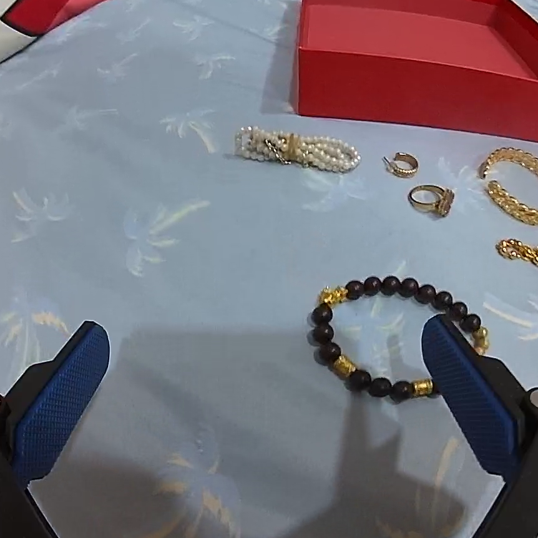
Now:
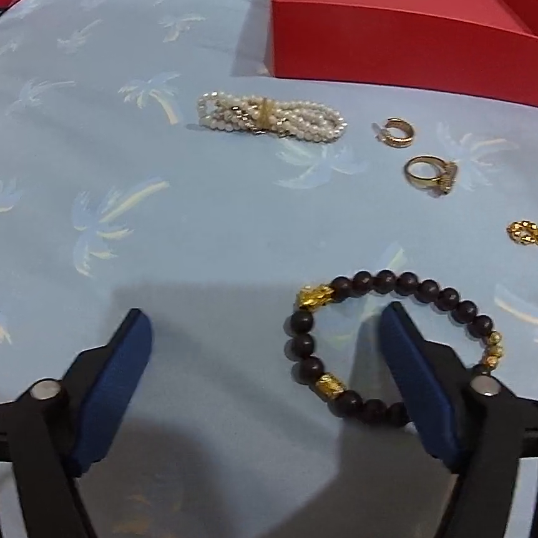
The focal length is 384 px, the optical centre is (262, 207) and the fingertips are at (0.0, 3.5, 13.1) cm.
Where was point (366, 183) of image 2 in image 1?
[376, 207]
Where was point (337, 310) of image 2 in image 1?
[351, 307]
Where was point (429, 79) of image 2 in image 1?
[433, 118]
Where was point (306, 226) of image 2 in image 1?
[325, 241]
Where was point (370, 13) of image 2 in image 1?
[384, 61]
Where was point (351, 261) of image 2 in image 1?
[362, 268]
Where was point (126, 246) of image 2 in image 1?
[173, 253]
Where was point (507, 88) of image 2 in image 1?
[503, 125]
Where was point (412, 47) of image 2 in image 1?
[418, 91]
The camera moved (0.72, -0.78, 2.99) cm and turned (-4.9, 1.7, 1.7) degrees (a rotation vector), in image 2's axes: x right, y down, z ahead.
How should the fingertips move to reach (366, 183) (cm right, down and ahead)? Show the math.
Match in image 1: (376, 207)
Lens distortion: small
Corrected for the turn = (376, 207) rotated by (4.9, -1.7, -1.7) degrees = (364, 171)
Disparity in y = 171 − 183 = -12 px
Pixels from centre = 171 − 207 = -36 px
Depth = (focal length × move down − pixels from centre × move ahead) ÷ disparity = (384 × (-0.78) − (-36) × 2.99) ÷ (-12) = (-299.52 − (-107.64)) ÷ (-12) = -191.88 ÷ (-12) = 16.0 cm
Right of the camera ≈ 4.5 cm
Down from the camera ≈ -1.0 cm
From the fingertips = (right, down, depth) − fingertips = (4.5, -1.0, 16.0) − (0.0, 3.5, 13.1) = (4.5, -4.5, 2.9) cm
Between the fingers? no
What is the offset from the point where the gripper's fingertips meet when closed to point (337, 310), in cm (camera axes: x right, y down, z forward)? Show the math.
Match in image 1: (351, 307)
Lens distortion: small
Corrected for the turn = (351, 307) rotated by (4.9, -1.7, -1.7) degrees = (340, 270)
Disparity in y = 270 − 310 = -40 px
Pixels from centre = 270 − 207 = 63 px
Depth = (focal length × move down − pixels from centre × move ahead) ÷ disparity = (384 × (-0.78) − 63 × 2.99) ÷ (-40) = (-299.52 − 188.37) ÷ (-40) = -487.89 ÷ (-40) = 12.2 cm
Right of the camera ≈ 2.5 cm
Down from the camera ≈ 3.4 cm
From the fingertips = (right, down, depth) − fingertips = (2.5, 3.4, 12.2) − (0.0, 3.5, 13.1) = (2.5, -0.1, -0.9) cm
Between the fingers? maybe
